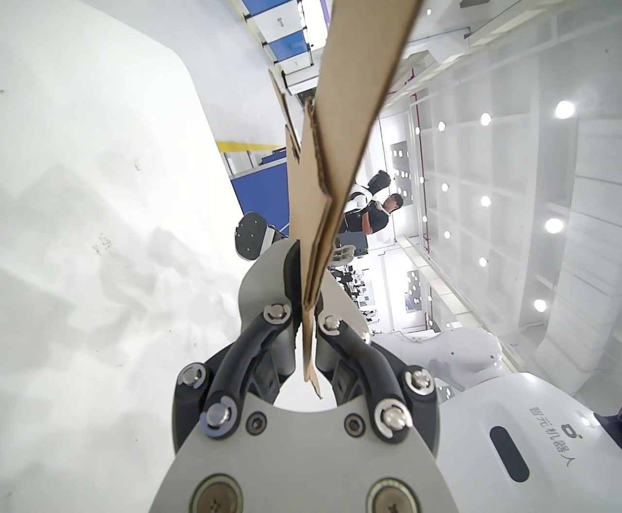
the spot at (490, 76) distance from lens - 4.40 m
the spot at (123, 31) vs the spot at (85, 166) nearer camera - the spot at (85, 166)
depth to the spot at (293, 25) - 4.21 m
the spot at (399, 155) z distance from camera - 7.21 m
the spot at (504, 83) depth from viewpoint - 4.15 m
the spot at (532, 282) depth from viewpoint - 4.61 m
